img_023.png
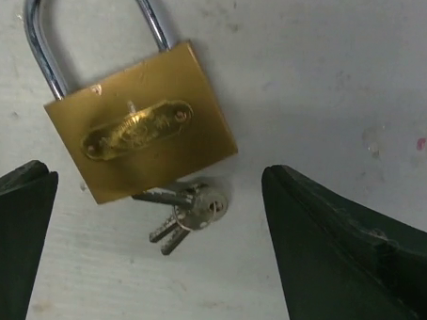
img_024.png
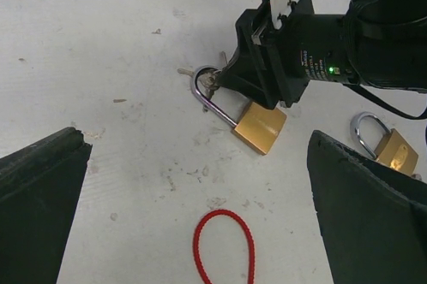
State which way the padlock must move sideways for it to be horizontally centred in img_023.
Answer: right
